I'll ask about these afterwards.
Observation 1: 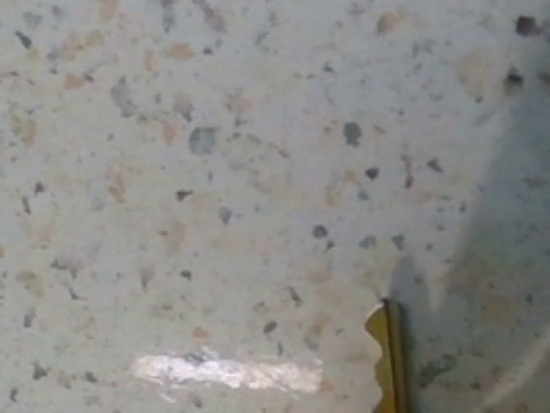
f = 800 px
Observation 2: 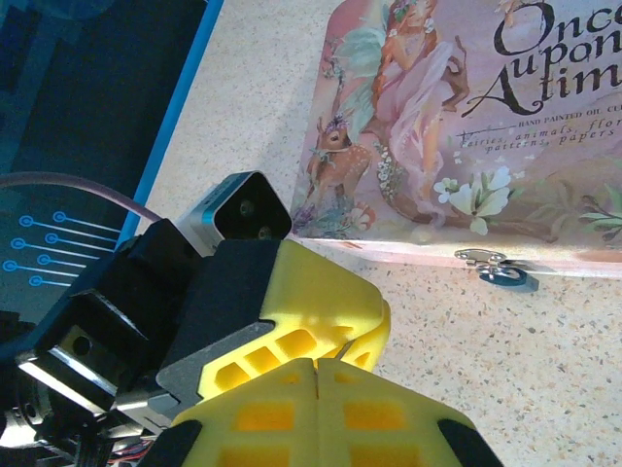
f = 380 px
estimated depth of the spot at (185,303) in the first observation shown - 10.0cm.
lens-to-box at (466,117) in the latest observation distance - 19.2cm.
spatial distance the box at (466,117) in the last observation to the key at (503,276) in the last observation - 8.6cm.
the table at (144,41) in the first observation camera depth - 9.4cm.
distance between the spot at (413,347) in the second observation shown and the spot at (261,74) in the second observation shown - 37.8cm.
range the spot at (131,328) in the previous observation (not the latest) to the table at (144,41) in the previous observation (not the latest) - 3.5cm.
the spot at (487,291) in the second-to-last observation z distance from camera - 8.4cm.
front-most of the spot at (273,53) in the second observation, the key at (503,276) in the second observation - The key at (503,276) in the second observation.
